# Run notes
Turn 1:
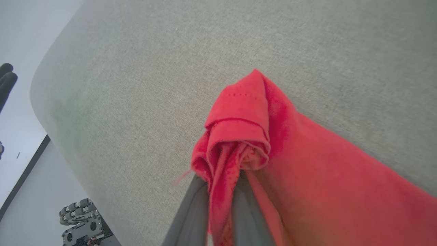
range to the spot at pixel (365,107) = 155 millimeters
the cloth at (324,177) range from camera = 137 millimeters
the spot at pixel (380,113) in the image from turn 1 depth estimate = 150 millimeters
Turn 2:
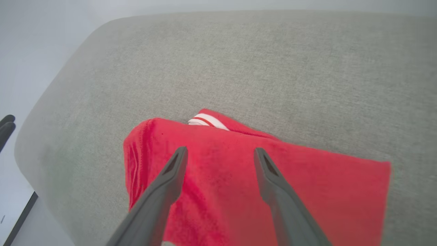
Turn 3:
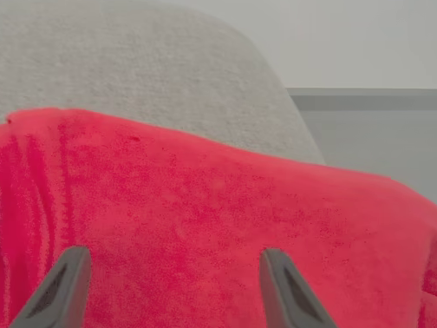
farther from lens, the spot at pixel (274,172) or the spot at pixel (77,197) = the spot at pixel (274,172)
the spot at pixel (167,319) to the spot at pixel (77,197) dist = 53 millimeters
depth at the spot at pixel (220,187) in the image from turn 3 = 175 millimeters
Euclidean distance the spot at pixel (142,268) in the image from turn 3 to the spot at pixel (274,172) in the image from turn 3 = 71 millimeters
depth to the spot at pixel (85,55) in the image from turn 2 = 448 millimeters
